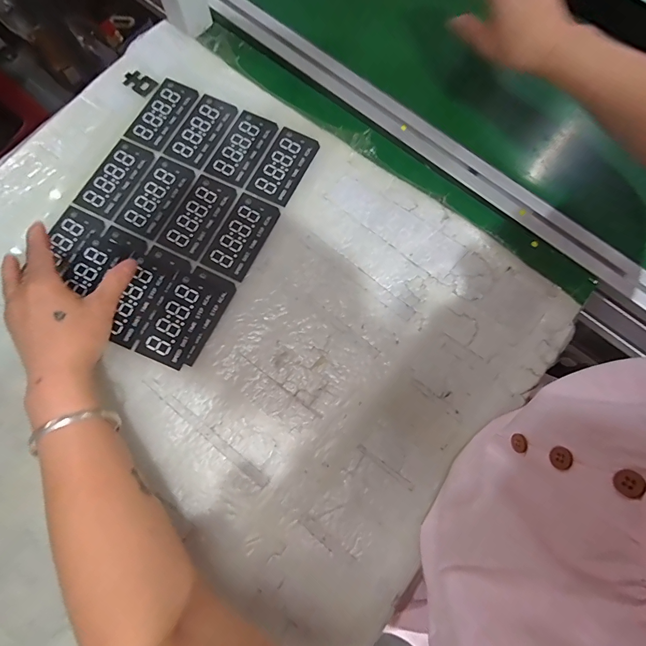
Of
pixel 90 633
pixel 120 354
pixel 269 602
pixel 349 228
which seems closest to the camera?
pixel 90 633

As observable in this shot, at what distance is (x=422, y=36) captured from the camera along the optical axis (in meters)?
0.497

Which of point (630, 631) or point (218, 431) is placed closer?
point (630, 631)

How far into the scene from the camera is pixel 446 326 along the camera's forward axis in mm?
364

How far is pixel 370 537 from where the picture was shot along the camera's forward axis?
317mm

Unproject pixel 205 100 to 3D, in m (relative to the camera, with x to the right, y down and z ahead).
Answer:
(-0.137, -0.259, 0.427)

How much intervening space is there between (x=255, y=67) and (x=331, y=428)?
17.19 inches

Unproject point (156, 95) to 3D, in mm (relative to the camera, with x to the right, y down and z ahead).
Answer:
(-195, -267, 431)

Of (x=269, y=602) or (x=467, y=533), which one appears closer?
(x=467, y=533)

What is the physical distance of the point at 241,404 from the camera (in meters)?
0.343

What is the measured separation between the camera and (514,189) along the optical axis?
1.369 ft

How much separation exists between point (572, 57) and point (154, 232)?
438mm

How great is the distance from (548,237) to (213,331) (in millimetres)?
372

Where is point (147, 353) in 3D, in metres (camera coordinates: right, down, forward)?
(-0.169, 0.029, 0.353)

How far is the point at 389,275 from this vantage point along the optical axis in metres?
0.378

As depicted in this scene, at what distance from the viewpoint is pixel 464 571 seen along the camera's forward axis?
0.192 metres

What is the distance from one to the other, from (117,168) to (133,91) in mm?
105

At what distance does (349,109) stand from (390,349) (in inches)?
11.60

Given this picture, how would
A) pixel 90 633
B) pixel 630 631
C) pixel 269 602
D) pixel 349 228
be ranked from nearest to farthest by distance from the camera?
1. pixel 630 631
2. pixel 90 633
3. pixel 269 602
4. pixel 349 228

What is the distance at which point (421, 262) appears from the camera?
383 millimetres

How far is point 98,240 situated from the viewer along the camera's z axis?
0.383 m

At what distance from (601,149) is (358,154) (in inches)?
10.93

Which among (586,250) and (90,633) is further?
(586,250)
